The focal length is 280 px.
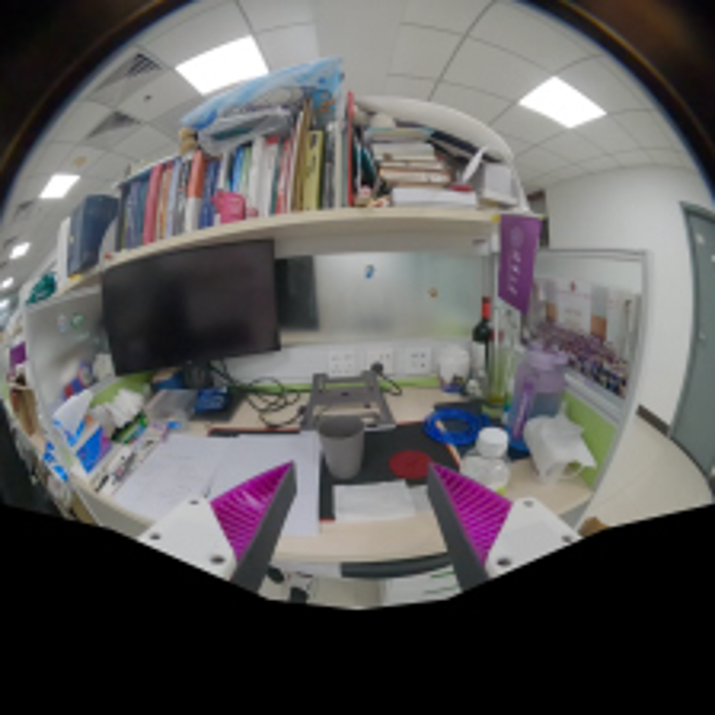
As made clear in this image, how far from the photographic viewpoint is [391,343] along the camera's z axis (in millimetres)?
840

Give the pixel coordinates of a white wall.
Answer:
[624, 240]

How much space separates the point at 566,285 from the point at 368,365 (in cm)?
59.7

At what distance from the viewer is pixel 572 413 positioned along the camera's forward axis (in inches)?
16.87

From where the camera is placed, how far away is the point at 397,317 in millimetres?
840

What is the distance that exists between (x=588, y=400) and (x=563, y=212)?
2.835m

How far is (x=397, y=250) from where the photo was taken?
76.5 centimetres

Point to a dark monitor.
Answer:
(186, 304)

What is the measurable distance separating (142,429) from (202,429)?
0.646 ft

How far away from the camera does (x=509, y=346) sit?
623mm

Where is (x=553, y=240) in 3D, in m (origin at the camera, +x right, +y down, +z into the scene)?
(2.075, -1.226, 2.229)

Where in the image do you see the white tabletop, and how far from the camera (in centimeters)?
(384, 541), 34.5 centimeters

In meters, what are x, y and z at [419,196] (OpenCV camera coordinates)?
(0.123, -0.324, 0.490)

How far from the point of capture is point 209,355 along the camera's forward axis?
71.5cm

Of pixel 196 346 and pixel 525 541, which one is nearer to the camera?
pixel 525 541

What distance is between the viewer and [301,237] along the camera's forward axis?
74.0 centimetres

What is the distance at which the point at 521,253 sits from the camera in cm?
46.0

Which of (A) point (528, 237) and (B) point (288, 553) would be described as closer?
(B) point (288, 553)

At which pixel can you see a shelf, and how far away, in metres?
(304, 225), 0.543 metres

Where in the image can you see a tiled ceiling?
(384,49)

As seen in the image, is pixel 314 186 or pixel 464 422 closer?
pixel 314 186

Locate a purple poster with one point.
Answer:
(518, 263)

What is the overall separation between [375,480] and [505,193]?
718 mm
